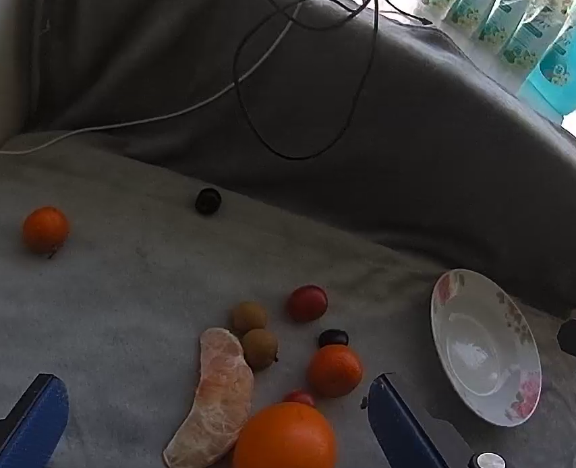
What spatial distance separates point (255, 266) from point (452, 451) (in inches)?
11.77

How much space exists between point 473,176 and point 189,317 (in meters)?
0.327

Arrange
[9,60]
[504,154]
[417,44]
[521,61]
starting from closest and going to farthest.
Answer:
[9,60] < [417,44] < [504,154] < [521,61]

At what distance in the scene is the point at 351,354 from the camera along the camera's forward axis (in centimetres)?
30.9

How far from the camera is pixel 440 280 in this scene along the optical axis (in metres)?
0.416

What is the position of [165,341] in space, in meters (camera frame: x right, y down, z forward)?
(-0.089, 0.079, 0.288)

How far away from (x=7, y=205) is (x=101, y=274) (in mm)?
111

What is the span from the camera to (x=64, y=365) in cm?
24.1

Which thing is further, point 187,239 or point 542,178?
point 542,178

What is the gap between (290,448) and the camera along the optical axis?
0.221 m

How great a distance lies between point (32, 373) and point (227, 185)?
0.281 metres

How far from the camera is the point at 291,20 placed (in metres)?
0.311

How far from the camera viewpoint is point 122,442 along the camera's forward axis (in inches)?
8.94

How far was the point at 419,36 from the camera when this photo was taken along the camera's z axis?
1.258 ft

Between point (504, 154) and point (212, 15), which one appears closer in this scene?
point (212, 15)

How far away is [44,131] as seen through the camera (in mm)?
363

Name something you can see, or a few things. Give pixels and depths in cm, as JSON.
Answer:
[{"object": "small orange", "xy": [46, 228], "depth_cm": 27.5}, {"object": "dark grape", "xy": [333, 337], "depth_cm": 33.5}, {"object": "red tomato", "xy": [306, 301], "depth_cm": 33.8}, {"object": "peeled citrus segment", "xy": [210, 421], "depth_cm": 24.8}, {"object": "mandarin", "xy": [335, 370], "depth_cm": 29.8}, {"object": "grey towel", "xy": [106, 328], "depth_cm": 27.3}]

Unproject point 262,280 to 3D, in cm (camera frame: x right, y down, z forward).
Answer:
(-2.2, 4.1, 36.0)
